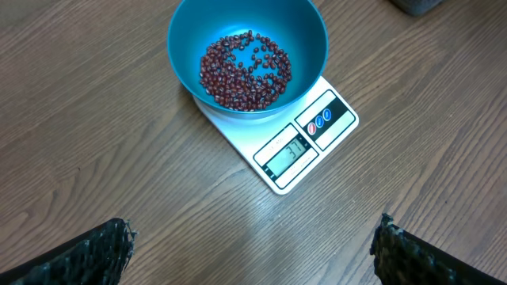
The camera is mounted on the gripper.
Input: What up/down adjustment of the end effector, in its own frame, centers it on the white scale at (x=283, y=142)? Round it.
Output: 7 centimetres down.
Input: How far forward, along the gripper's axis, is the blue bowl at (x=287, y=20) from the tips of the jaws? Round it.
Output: 27 centimetres.
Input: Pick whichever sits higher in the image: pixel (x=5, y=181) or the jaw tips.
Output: Pixel (x=5, y=181).
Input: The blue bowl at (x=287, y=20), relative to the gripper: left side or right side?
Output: Right.
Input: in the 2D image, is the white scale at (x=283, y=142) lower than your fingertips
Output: No.
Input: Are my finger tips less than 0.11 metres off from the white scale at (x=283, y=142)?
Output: No.
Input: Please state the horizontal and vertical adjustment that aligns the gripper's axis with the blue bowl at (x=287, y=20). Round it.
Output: 4 centimetres right, 7 centimetres up.
